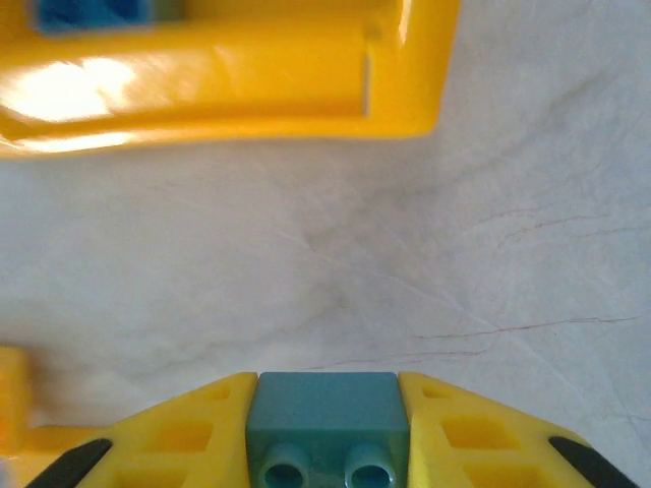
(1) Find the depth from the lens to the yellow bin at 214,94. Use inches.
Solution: 3.4 inches
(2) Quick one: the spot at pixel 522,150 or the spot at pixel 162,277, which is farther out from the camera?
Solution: The spot at pixel 162,277
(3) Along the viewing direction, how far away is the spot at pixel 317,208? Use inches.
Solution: 5.0 inches
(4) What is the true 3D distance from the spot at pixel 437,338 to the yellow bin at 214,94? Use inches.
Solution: 3.8 inches
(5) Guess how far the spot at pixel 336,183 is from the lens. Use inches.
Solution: 4.9 inches
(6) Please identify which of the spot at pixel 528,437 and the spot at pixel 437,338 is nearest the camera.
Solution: The spot at pixel 528,437
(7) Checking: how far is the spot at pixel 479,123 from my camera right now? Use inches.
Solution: 4.5 inches
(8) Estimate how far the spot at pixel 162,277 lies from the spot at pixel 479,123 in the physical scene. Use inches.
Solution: 4.5 inches
